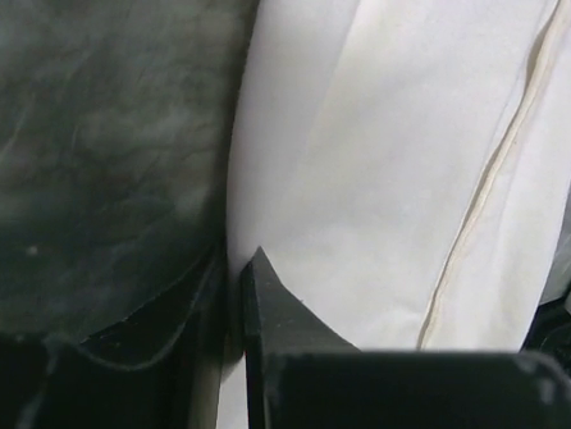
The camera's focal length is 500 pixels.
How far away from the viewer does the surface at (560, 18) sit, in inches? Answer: 7.5 inches
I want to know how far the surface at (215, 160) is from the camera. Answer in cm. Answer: 13.5 centimeters
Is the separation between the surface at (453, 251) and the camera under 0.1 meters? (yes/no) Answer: No
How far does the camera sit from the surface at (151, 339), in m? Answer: 0.077 meters
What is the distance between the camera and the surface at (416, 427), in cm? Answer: 3.2 centimeters
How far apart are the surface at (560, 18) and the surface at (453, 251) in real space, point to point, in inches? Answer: 4.0 inches
